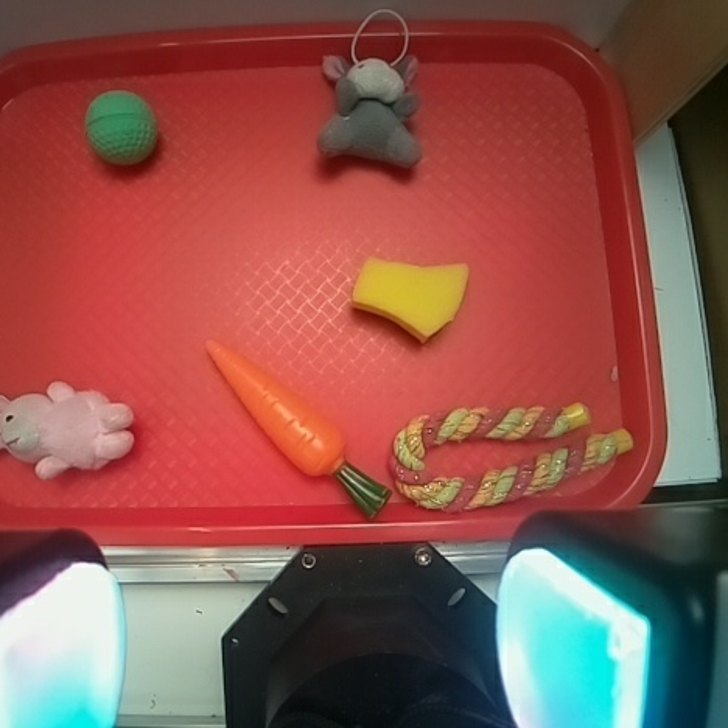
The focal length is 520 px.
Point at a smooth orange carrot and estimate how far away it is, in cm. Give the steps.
Position in the image: (283, 411)
Endpoints: (210, 343), (379, 511)
Size in pixels = √((379 - 210)² + (511 - 343)²) = 238 px
Actual size ≈ 13.1 cm
Depth = focal length · actual size / size in pixels = 520 · 13.1 / 238 = 28.6 cm
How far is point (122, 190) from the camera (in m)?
0.310
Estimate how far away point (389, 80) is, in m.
0.279
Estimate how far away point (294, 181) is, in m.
0.307
